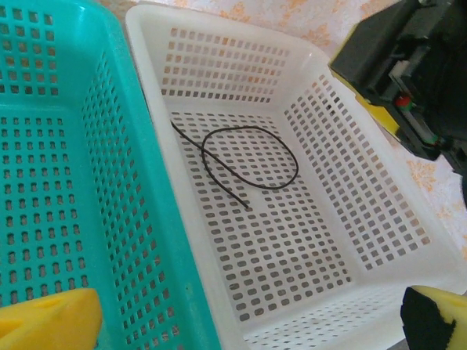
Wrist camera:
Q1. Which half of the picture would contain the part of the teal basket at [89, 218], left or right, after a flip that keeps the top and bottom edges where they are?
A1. right

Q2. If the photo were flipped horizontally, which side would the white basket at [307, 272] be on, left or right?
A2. left

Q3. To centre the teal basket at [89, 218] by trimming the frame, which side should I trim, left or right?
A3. right

